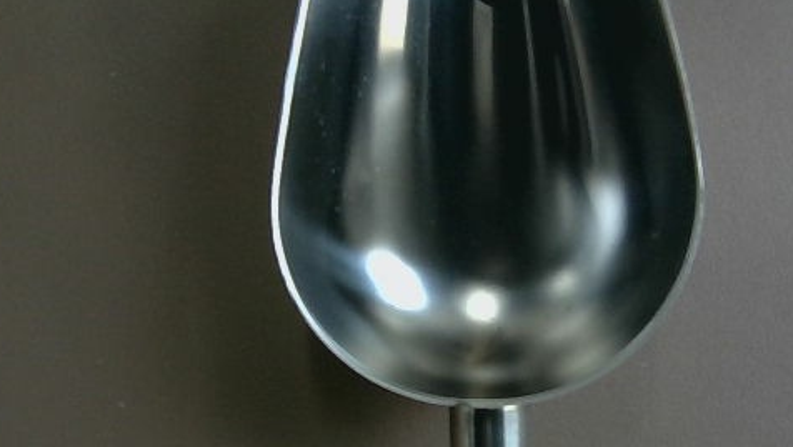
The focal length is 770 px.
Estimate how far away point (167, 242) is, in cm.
21.9
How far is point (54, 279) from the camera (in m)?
0.22
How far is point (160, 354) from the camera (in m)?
0.22
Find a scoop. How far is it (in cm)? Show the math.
Pixel: (473, 70)
Endpoints: (302, 313), (658, 313)
Apparent size = 658 - 302 = 356 px
Actual size ≈ 8.6 cm
Distance from the camera = focal length × actual size / apparent size = 770 × 8.6 / 356 = 18.6 cm
